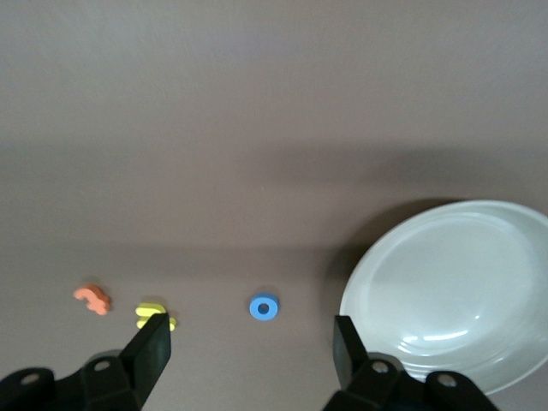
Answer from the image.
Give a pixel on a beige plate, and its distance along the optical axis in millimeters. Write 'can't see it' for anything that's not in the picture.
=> (455, 290), 293 millimetres
